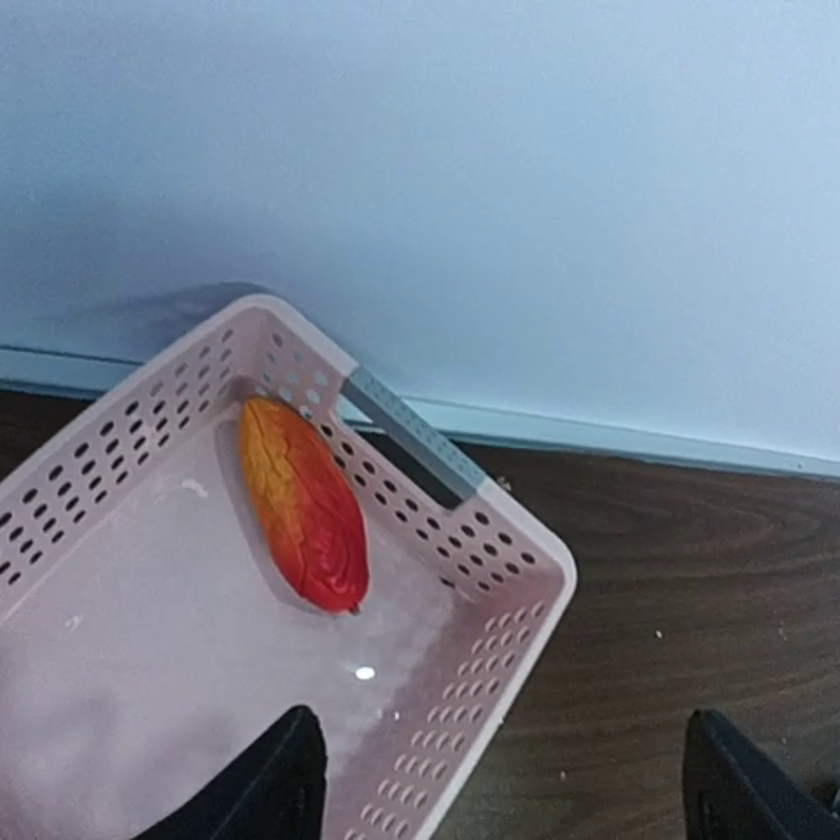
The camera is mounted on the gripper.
Euclidean distance to the pink basket seen at <119, 637> from fingertips: 23 cm
